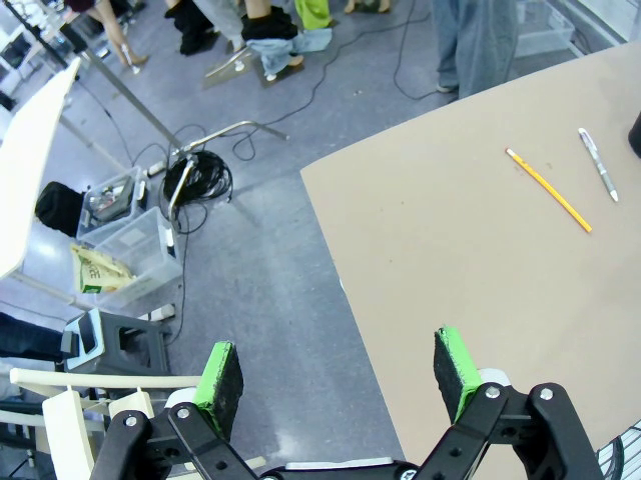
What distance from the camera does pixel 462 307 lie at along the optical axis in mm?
452

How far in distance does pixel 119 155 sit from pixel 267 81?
1264mm

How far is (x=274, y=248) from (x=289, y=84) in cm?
105.9

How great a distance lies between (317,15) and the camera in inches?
79.75

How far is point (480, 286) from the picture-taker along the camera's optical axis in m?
0.46

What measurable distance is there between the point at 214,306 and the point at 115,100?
2.43 metres

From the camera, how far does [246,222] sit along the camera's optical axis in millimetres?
1750

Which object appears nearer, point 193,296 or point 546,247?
point 546,247

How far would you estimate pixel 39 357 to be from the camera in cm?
141.6

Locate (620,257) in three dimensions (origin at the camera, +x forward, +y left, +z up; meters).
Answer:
(0.396, -0.436, -0.019)

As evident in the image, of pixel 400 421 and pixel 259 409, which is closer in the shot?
pixel 400 421

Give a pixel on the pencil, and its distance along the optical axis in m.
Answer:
(549, 189), 0.466 m

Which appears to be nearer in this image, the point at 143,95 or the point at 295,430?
the point at 295,430

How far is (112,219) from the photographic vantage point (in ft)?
6.50

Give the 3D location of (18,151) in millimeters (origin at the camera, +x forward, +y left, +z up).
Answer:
(1239, 1414, 437)

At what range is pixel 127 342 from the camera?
66.67 inches

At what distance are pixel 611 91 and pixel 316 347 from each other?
4.263ft

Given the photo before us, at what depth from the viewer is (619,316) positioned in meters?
0.37
